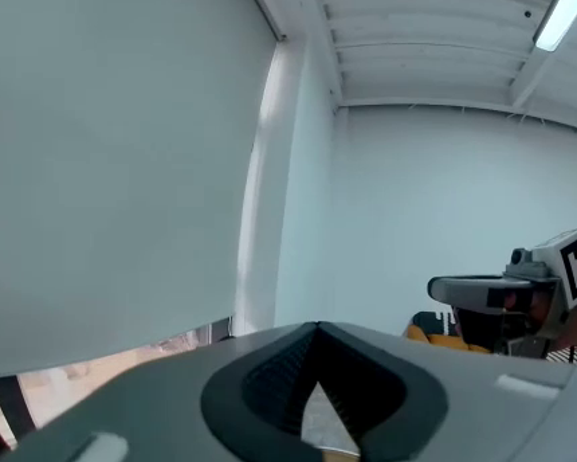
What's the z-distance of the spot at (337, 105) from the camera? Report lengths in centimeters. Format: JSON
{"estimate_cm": 196.9}

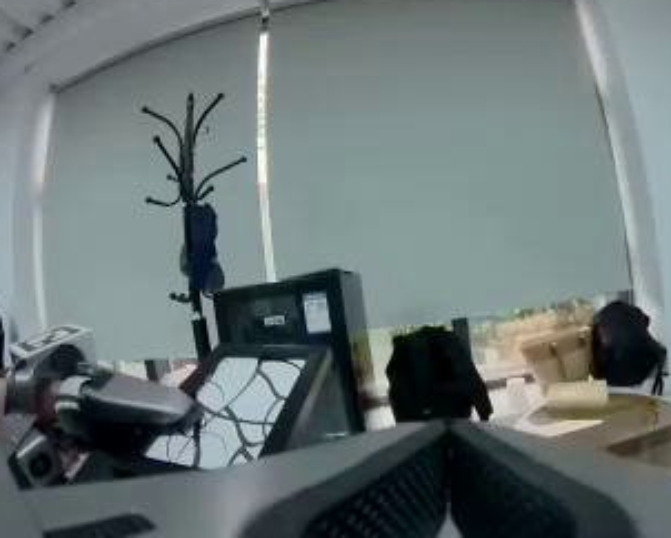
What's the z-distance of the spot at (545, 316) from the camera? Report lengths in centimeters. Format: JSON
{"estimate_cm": 162.5}

